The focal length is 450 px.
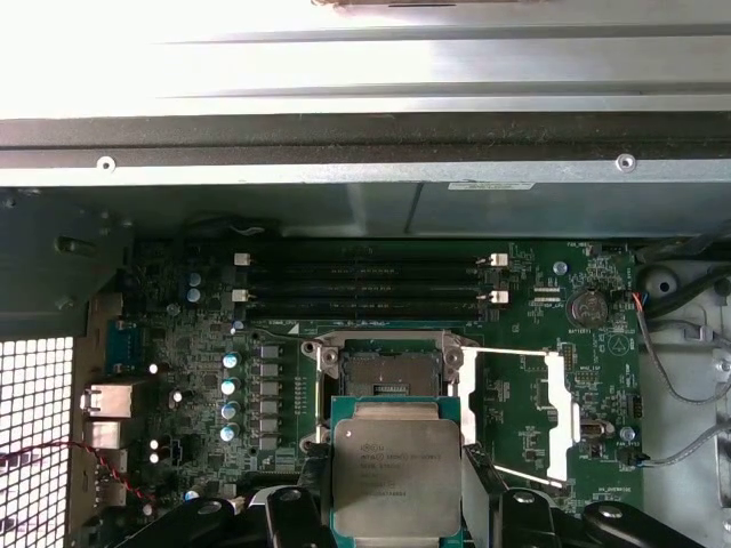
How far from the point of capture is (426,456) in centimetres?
15.1

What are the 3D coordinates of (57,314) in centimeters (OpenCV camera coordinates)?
(-14.8, 1.7, 21.6)

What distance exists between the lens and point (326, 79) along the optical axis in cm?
29.5

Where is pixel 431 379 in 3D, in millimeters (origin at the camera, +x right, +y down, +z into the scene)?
(38, 56, 257)

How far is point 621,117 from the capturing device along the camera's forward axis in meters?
0.115

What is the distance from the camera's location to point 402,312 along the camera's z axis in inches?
10.29

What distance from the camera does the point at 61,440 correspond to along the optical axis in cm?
22.2

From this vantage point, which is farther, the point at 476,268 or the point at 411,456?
the point at 476,268

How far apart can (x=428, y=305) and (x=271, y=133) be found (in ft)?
0.536

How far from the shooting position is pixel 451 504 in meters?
0.149

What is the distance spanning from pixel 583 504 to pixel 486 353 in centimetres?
10.0

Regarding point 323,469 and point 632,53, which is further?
point 632,53

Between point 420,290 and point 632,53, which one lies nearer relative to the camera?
point 420,290

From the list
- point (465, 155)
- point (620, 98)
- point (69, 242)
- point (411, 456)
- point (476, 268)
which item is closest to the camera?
point (465, 155)

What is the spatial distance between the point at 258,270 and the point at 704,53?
1.019 feet

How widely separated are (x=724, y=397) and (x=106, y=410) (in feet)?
1.160

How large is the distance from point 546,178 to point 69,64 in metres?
0.332

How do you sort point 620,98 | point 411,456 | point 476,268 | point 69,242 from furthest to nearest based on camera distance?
point 620,98 → point 476,268 → point 69,242 → point 411,456

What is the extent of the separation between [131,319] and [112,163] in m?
0.171

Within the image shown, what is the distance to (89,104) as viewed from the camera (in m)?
0.300

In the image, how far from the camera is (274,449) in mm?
260

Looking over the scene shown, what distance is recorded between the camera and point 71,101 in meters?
0.301

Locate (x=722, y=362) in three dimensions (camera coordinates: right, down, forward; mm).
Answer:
(213, 49, 266)
